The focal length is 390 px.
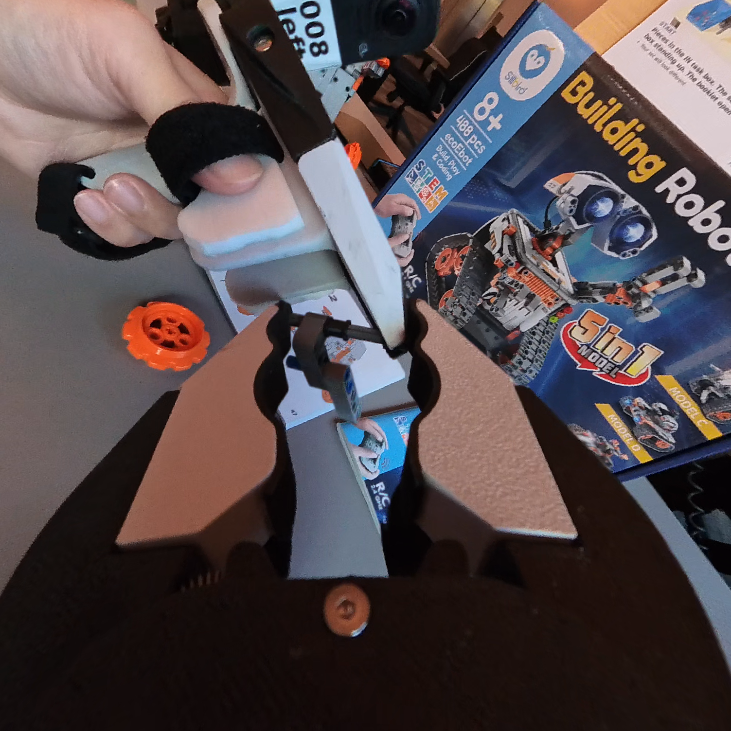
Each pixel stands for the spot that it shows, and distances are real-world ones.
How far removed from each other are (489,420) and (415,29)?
0.621ft

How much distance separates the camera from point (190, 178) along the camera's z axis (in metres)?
0.118

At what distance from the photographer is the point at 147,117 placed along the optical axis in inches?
4.63

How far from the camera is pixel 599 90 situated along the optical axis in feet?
0.849

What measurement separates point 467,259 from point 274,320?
0.856 ft

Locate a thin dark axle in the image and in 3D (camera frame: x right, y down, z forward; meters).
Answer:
[354, 331], at (-0.004, -0.012, 0.128)

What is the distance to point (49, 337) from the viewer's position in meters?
0.166

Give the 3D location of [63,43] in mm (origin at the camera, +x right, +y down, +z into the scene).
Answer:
(-93, -99, 110)

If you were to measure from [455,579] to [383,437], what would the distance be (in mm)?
200

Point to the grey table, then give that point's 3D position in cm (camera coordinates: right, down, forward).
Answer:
(38, 451), at (-12.3, 3.2, 14.6)

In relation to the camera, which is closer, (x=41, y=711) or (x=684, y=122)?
(x=41, y=711)

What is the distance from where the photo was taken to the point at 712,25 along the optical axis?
1.055ft

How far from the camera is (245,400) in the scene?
0.089 meters

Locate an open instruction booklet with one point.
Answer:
[336, 353]

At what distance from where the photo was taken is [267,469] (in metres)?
0.074

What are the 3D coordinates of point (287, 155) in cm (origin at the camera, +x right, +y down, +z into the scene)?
(-2.6, -7.0, 12.3)

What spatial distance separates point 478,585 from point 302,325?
0.090 meters

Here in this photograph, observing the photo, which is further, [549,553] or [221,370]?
[221,370]

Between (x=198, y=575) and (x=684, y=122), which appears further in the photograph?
(x=684, y=122)

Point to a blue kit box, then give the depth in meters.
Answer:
(594, 274), 0.281 meters

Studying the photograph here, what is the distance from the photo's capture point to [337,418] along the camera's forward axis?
0.811 feet
